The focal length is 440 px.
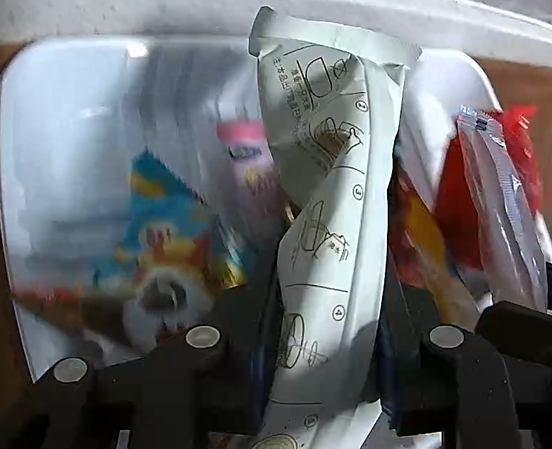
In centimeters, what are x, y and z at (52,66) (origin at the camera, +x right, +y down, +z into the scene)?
(-9.3, -5.9, 15.5)

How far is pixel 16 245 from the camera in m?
0.156

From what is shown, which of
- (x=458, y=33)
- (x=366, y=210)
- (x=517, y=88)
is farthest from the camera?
(x=517, y=88)

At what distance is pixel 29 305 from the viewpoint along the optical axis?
0.153m

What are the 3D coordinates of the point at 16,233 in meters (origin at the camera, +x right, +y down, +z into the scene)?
(-0.105, 0.008, 0.157)

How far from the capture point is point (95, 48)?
0.156m

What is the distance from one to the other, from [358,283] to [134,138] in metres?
0.136

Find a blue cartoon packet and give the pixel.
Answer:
(166,241)

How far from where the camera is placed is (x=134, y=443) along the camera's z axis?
59mm

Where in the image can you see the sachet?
(501, 198)

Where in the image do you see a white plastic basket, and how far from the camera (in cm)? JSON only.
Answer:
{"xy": [13, 141], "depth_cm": 16.2}

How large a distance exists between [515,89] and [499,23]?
0.104m

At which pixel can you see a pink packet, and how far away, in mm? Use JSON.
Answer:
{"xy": [241, 156], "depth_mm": 207}

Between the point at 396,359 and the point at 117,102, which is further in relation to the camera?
the point at 117,102

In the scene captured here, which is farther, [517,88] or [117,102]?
[517,88]

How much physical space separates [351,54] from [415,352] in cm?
7.6

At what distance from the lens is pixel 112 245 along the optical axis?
173 millimetres

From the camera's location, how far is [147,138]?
190mm

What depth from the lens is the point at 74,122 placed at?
17.5 centimetres

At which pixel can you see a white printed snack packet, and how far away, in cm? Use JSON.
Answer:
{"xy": [337, 213], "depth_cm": 9.2}

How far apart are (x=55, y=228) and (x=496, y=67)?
0.345 meters

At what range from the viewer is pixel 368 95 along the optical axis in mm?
103
